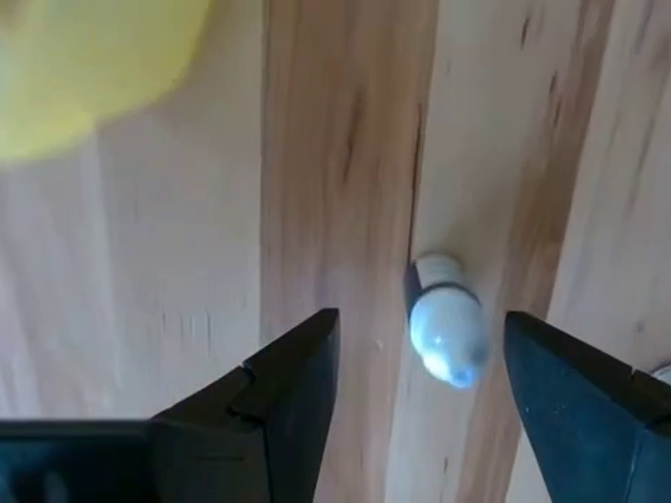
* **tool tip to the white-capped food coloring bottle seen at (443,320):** 12 millimeters.
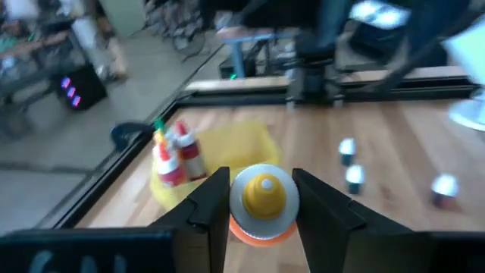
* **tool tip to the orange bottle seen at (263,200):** 22 millimeters.
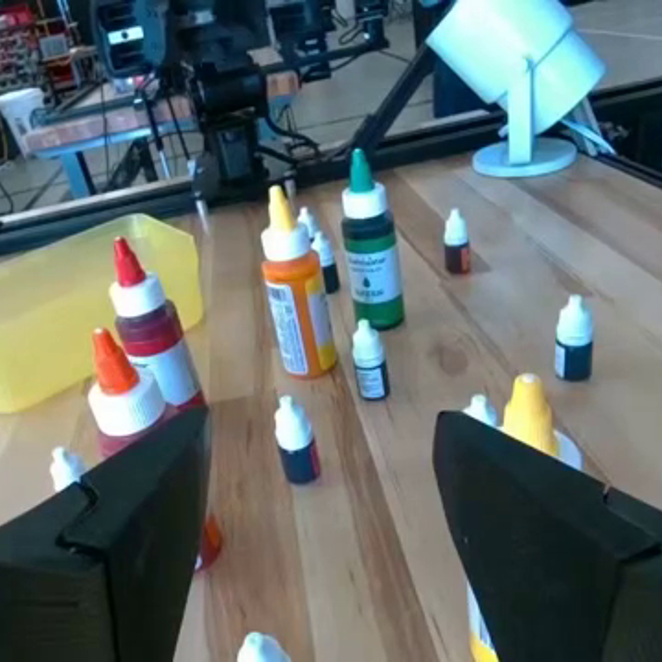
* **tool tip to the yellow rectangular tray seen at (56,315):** 345 millimeters.
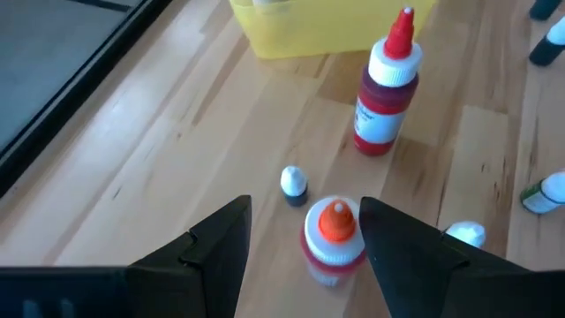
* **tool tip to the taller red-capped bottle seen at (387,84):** 102 millimeters.
